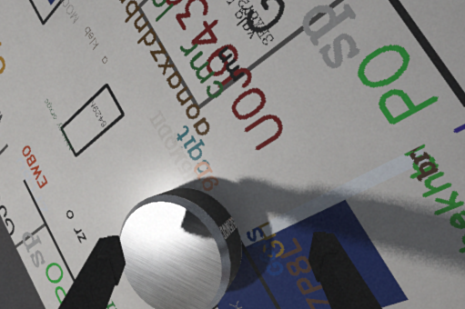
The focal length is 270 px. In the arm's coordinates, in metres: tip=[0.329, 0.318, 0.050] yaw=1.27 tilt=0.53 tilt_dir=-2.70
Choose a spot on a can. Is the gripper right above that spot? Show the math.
Can: at (180, 251)
Spot straight below the gripper: (243, 219)
Gap right in the image ≈ -0.032 m
Gap up in the image ≈ -0.014 m
Image right, in the arm's axes = (cos(yaw), sin(yaw)) = (cos(1.27), sin(1.27)) = (0.296, 0.955)
Image up, in the arm's axes = (-sin(yaw), cos(yaw)) = (-0.955, 0.296)
Move = gap right · image right + gap up · image up = -0.032 · (0.296, 0.955) + (-0.014) · (-0.955, 0.296) = (0.004, -0.035) m
New position = tip + move = (0.329, 0.318) + (0.004, -0.035) = (0.333, 0.283) m
Distance to move = √(0.004² + (-0.035)²) = 0.035 m
Lined up (within 0.02 m)? 0.035 ≥ 0.02, so no
